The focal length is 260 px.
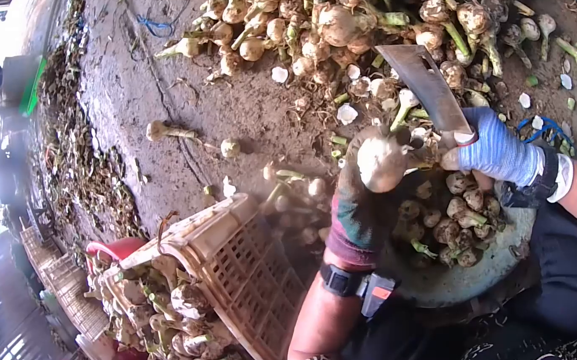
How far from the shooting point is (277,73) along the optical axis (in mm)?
494

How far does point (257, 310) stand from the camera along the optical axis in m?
0.45

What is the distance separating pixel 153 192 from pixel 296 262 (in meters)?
0.45

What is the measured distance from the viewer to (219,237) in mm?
436

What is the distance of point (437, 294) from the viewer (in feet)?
1.41

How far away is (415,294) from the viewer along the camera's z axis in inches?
17.21

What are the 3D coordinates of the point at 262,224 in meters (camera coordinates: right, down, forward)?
(-0.060, 0.101, 0.577)

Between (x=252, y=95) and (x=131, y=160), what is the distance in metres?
0.45

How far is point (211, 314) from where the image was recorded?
390mm

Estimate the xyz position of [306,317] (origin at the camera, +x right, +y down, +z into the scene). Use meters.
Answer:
(0.018, 0.183, 0.309)

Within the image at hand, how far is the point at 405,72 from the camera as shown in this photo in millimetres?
200

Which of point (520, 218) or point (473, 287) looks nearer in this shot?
point (520, 218)

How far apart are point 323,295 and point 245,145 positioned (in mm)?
380

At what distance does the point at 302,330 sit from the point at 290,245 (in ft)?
0.94

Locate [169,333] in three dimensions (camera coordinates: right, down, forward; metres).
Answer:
(-0.245, 0.292, 0.396)

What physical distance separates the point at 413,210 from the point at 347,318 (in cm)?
25.5

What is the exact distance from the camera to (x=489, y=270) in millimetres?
389

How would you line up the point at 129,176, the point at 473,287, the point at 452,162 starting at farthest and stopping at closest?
the point at 129,176, the point at 473,287, the point at 452,162

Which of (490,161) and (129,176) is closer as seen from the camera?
(490,161)

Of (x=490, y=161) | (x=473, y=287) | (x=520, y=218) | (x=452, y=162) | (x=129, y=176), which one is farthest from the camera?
(x=129, y=176)

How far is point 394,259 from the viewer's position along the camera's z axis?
48.0 centimetres

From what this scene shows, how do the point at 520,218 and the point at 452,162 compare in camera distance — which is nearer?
the point at 452,162

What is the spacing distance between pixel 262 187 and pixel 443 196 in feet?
1.29
